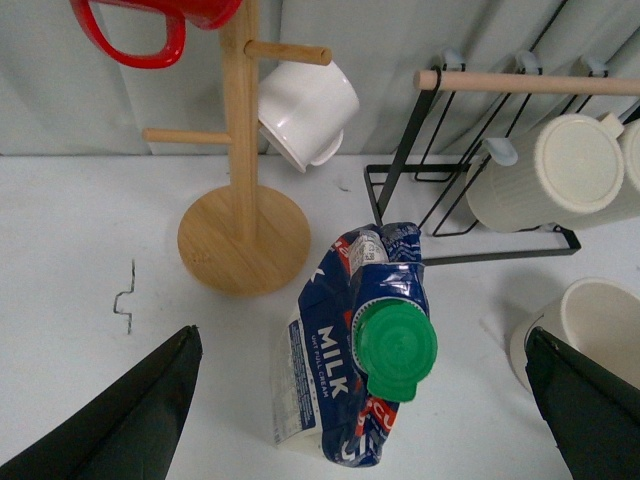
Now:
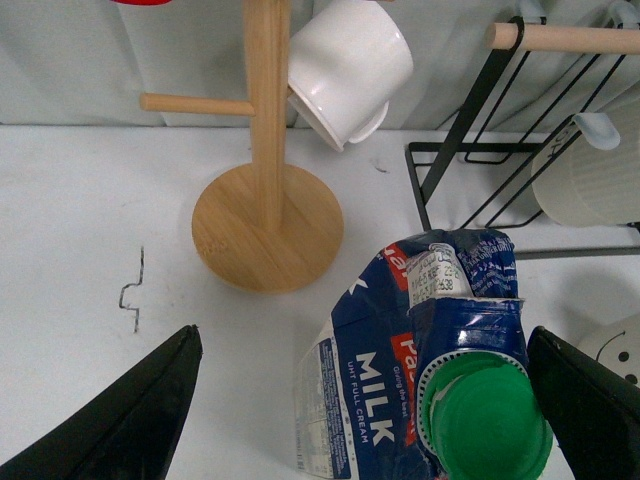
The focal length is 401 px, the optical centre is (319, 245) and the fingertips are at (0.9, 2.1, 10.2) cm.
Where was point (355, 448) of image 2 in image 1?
[318, 402]
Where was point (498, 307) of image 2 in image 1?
[403, 268]
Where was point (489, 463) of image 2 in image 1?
[394, 365]
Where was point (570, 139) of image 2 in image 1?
[486, 158]
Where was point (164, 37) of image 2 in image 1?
[154, 81]
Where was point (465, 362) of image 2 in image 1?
[381, 305]
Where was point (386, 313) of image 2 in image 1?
[339, 294]
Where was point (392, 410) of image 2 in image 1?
[345, 369]
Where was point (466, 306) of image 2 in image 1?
[382, 269]
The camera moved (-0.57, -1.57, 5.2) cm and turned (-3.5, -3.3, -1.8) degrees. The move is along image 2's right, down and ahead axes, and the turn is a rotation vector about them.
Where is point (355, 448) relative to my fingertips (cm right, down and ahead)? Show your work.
In image 1: (318, 402)
Lens distortion: small
With the camera's turn undone = (318, 402) rotated by (3.5, 3.3, 1.8) degrees = (336, 375)
Parallax in y = 375 − 448 = -73 px
Pixels from centre = 375 − 245 = 130 px
Depth = (focal length × move down − pixels from centre × move ahead) ÷ parallax = (401 × (-1.57) − 130 × 5.2) ÷ (-73) = (-629.57 − 676) ÷ (-73) = -1305.57 ÷ (-73) = 17.9 cm
Right of the camera = (x − centre x) × depth ÷ focal length = (355 − 319) × 17.9 ÷ 401 = 1.6 cm
Down from the camera = (y − centre y) × depth ÷ focal length = (448 − 245) × 17.9 ÷ 401 = 9.1 cm
Offset = (right, down, depth) − fingertips = (1.6, 9.1, 17.9) − (0.9, 2.1, 10.2) = (0.7, 7.0, 7.7) cm
Between the fingers? no
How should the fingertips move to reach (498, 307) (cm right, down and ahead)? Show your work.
In image 1: (403, 268)
Lens distortion: small
With the camera's turn undone = (403, 268) rotated by (3.5, 3.3, 1.8) degrees = (427, 247)
Parallax in x = 427 − 498 = -71 px
Pixels from centre = 427 − 319 = 108 px
Depth = (focal length × move right − pixels from centre × move ahead) ÷ parallax = (401 × (-0.57) − 108 × 5.2) ÷ (-71) = (-228.57 − 561.6) ÷ (-71) = -790.17 ÷ (-71) = 11.1 cm
Right of the camera = (x − centre x) × depth ÷ focal length = (498 − 319) × 11.1 ÷ 401 = 5.0 cm
Down from the camera = (y − centre y) × depth ÷ focal length = (307 − 245) × 11.1 ÷ 401 = 1.7 cm
Offset = (right, down, depth) − fingertips = (5.0, 1.7, 11.1) − (0.9, 2.1, 10.2) = (4.1, -0.4, 0.9) cm
Between the fingers? maybe
